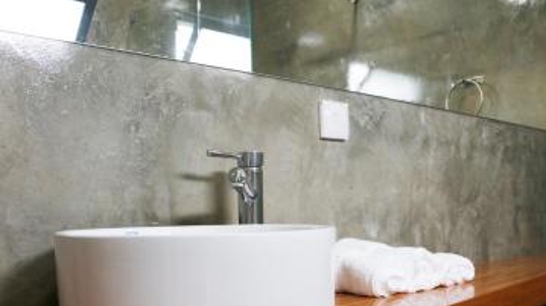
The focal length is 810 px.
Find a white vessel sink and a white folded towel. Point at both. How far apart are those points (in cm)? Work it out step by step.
White vessel sink: pixel (195, 290), depth ≈ 109.4 cm
White folded towel: pixel (394, 268), depth ≈ 154.9 cm
Difference in the image plane ≈ 30.5 cm
Depth difference = 154.9 − 109.4 = 45.5 cm
Distance = √(difference in the image plane² + depth difference²) = √(30.5² + 45.5²) = 54.8 cm
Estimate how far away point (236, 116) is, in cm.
153.7
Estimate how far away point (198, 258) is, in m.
1.091
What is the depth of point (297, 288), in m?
1.158
